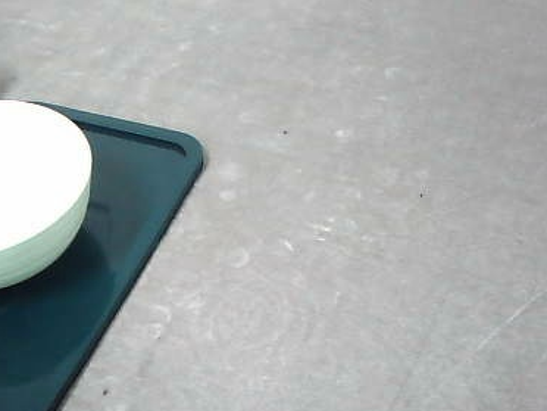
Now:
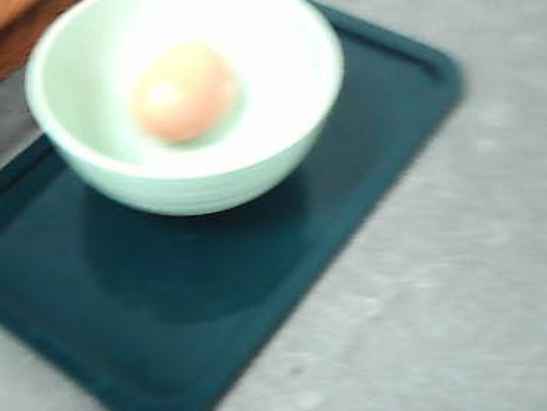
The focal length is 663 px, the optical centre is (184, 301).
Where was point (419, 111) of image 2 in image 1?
[172, 179]
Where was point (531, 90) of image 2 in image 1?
[254, 150]
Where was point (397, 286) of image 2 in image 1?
[174, 311]
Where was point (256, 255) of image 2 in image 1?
[60, 311]
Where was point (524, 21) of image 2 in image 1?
[243, 101]
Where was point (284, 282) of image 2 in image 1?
[84, 326]
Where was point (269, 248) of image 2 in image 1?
[70, 303]
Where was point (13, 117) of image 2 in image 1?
out of view
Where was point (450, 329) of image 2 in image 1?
[217, 333]
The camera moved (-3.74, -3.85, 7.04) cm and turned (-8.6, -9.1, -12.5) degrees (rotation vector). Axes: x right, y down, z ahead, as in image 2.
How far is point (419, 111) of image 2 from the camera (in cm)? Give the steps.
Same point in image 1: (172, 179)
Lens distortion: small
Without the rotation = (172, 179) rotated by (8.6, 9.1, 12.5) degrees = (319, 83)
Parallax in x = 319 − 419 = -100 px
Pixels from centre = 319 − 184 = 135 px
Depth = (focal length × move right − pixels from centre × move ahead) ÷ parallax = (663 × (-3.74) − 135 × 7.04) ÷ (-100) = (-2479.62 − 950.4) ÷ (-100) = -3430.02 ÷ (-100) = 34.3 cm
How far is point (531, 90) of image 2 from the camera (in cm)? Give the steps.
Same point in image 1: (254, 150)
Lens distortion: small
Without the rotation = (254, 150) rotated by (8.6, 9.1, 12.5) degrees = (414, 67)
Parallax in x = 414 − 531 = -117 px
Pixels from centre = 414 − 184 = 230 px
Depth = (focal length × move right − pixels from centre × move ahead) ÷ parallax = (663 × (-3.74) − 230 × 7.04) ÷ (-117) = (-2479.62 − 1619.2) ÷ (-117) = -4098.82 ÷ (-117) = 35.0 cm
